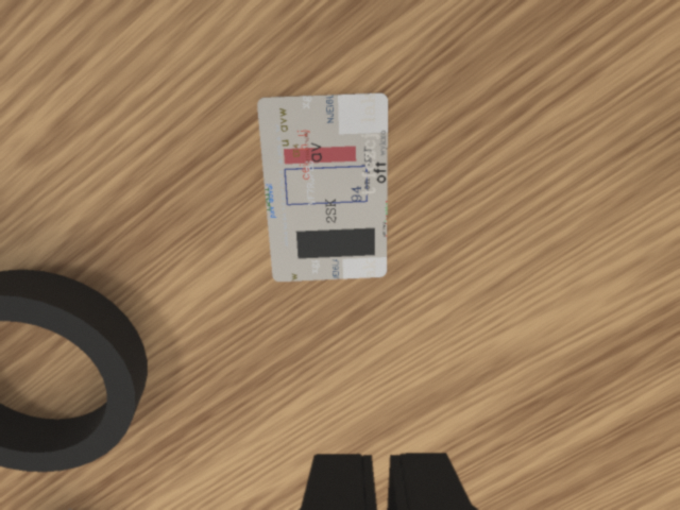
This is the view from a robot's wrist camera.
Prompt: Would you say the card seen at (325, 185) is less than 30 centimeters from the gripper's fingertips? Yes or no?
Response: Yes.

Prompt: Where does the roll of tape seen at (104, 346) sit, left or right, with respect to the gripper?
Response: Left.

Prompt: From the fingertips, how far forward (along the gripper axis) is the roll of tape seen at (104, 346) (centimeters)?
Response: Approximately 14.0 centimeters.

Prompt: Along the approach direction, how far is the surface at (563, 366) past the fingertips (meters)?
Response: Approximately 0.171 meters.

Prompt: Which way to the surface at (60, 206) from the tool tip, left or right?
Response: Left.

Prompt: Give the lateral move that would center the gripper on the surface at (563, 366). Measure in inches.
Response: 4.5 inches right.

